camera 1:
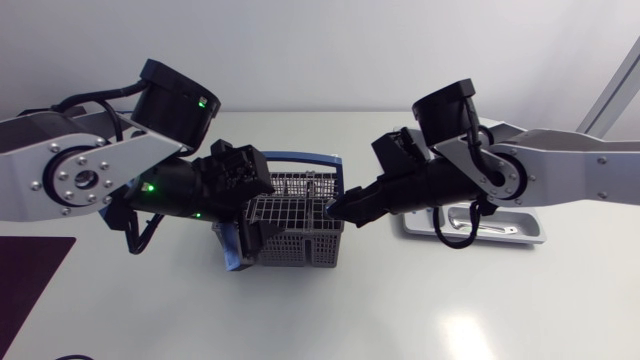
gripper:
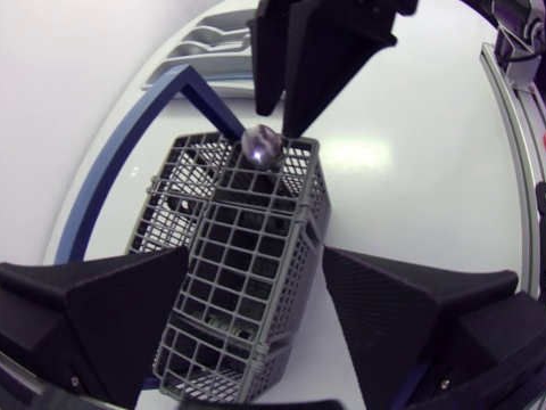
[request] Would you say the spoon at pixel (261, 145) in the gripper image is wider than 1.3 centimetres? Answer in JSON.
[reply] {"answer": true}
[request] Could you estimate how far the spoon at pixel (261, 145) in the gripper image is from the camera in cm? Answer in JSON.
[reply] {"answer_cm": 18.4}
